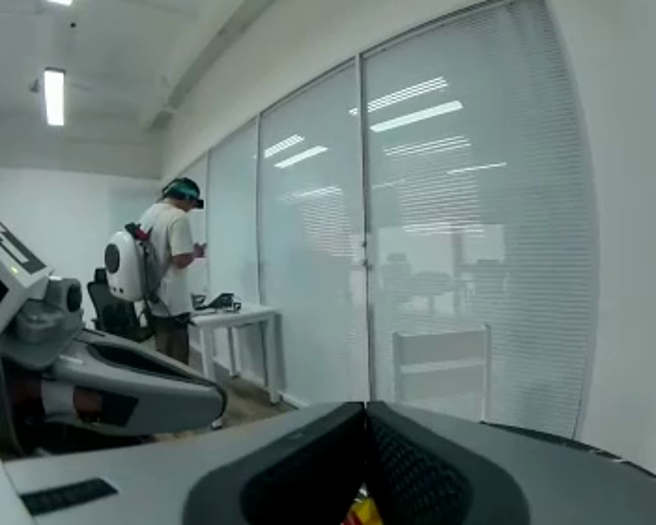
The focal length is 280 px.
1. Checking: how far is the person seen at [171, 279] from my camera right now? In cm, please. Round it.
About 168cm
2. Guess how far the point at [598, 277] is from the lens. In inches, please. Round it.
About 30in
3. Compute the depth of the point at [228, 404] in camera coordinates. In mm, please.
About 2088mm
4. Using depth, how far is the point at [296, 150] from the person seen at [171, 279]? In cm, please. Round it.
About 120cm
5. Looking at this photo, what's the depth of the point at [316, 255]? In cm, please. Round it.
About 183cm
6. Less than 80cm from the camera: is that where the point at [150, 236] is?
No
